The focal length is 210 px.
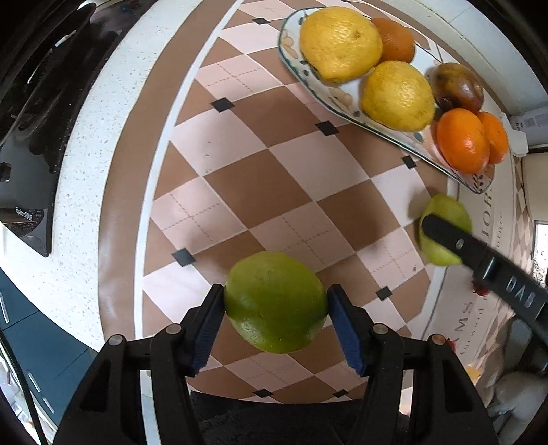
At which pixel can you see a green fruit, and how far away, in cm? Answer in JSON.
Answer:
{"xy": [274, 301], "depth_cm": 9.2}

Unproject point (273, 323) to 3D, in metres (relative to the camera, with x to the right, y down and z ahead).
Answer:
(-0.001, 0.042, 0.090)

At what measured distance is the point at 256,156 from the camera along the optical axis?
14.2 centimetres

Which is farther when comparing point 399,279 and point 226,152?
point 399,279

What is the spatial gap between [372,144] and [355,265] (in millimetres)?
100

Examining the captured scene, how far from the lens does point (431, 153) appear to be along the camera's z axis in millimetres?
141

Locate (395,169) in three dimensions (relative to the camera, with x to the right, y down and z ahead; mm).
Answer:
(102, -54, 153)

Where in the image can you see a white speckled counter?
[79,154]

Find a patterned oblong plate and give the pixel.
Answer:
(286, 48)

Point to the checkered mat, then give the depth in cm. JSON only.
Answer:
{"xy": [257, 154], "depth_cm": 14.2}

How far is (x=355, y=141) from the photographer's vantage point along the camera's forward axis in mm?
148

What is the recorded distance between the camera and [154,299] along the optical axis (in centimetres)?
14.2

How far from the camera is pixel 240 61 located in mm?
133

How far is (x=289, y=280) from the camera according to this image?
9.6cm

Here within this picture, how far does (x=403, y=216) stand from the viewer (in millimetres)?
157

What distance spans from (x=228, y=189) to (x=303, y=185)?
0.053 meters

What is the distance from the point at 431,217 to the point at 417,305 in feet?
0.327

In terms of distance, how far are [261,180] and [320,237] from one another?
5.8cm

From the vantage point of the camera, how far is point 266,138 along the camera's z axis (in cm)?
14.1

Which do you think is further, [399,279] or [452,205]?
[399,279]
